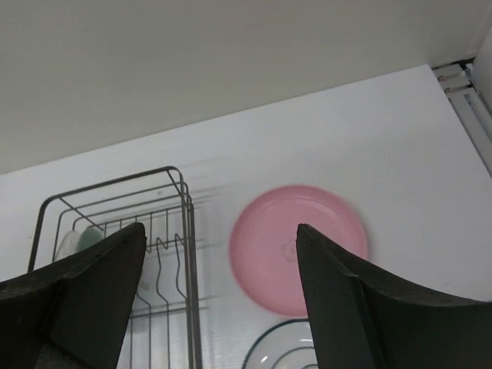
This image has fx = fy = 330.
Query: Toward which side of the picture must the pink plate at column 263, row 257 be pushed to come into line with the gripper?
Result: left
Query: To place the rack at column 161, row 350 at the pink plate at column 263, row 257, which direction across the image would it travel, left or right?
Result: right
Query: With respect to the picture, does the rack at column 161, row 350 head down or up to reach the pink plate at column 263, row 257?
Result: up
